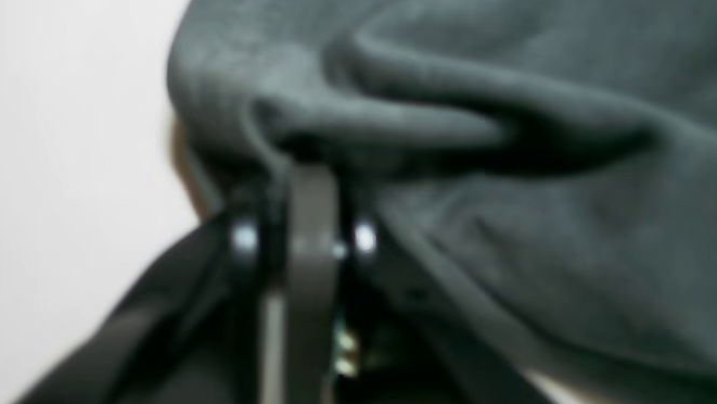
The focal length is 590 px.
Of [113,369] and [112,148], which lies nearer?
[113,369]

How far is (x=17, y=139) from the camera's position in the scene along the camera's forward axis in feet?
0.405

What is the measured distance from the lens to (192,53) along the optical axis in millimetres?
118

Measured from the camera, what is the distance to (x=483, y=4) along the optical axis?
0.128m

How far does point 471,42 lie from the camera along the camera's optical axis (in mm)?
128

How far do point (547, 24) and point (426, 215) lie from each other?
47 mm

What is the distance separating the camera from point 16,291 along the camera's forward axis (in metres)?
0.123

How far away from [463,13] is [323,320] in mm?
72

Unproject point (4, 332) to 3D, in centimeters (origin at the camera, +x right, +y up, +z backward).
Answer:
(-8.0, -2.9, -12.3)

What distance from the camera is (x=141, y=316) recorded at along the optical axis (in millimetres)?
74

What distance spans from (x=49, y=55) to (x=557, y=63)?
4.24 inches

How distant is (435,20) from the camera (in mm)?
127

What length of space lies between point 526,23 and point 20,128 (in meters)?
0.111

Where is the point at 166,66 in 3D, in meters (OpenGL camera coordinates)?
(-0.039, 0.028, -0.118)

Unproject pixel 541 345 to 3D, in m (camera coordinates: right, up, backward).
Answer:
(0.038, -0.030, -0.126)

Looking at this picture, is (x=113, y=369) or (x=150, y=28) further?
(x=150, y=28)

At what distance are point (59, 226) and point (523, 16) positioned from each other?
0.108 metres

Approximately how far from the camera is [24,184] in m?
0.123

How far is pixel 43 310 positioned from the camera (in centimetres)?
12.2

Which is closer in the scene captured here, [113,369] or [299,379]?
[113,369]

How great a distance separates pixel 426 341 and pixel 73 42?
0.325ft
